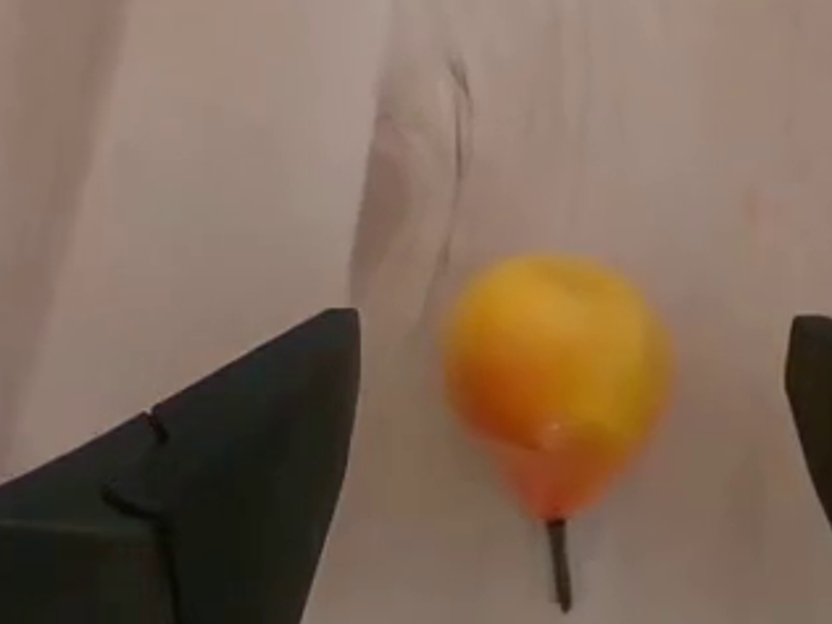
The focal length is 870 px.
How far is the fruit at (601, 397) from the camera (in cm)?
11.6
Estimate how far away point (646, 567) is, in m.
0.130
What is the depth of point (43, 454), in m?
0.125
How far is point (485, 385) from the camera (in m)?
0.110
